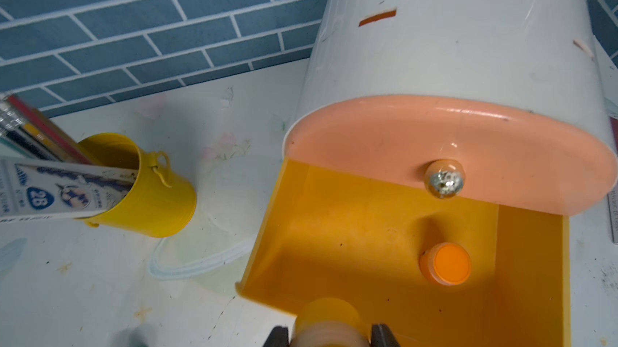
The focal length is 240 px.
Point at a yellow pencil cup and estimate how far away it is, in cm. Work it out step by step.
Position in the image: (153, 212)
Opposite edges: (128, 230), (141, 149)
Apparent size = sqrt((141 - 128)^2 + (230 - 149)^2) = 82 px
Actual size ≈ 9.1 cm
Depth = focal length * actual size / apparent size = 240 * 9.1 / 82 = 26.6 cm
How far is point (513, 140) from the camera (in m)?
0.114
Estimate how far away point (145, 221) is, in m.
0.293
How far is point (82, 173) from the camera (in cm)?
23.6
